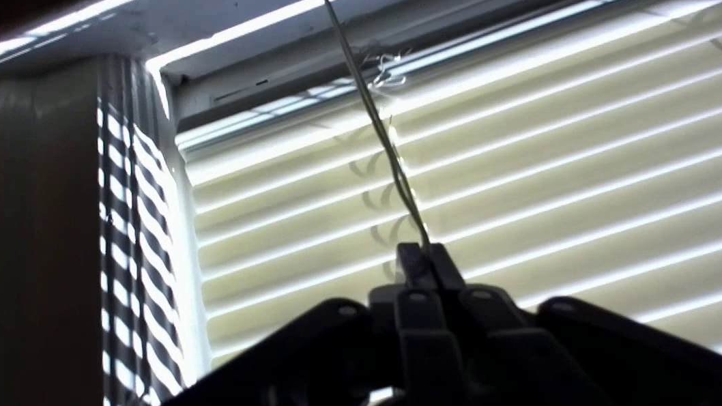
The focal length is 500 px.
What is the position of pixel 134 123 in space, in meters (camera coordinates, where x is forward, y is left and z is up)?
(0.313, 0.144, 0.050)

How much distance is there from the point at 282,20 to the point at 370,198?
138mm

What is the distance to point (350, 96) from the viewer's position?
1.088 feet

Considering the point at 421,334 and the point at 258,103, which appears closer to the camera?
the point at 421,334

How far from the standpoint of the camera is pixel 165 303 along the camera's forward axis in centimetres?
26.9

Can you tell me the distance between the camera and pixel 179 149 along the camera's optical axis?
33.4 cm

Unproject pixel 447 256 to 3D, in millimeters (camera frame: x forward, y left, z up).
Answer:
(155, -26, -16)

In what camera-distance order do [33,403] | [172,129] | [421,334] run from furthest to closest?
[172,129] → [33,403] → [421,334]

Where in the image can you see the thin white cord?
(364, 87)

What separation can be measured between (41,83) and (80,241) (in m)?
0.128

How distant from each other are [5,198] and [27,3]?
139 mm

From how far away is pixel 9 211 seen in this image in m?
0.278

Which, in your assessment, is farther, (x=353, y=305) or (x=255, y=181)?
(x=255, y=181)

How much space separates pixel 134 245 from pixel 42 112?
11.9 centimetres

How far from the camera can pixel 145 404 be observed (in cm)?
23.5

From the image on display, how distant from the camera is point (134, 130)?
31.0cm

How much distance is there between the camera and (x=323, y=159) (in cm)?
31.5

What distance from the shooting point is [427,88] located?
12.70 inches
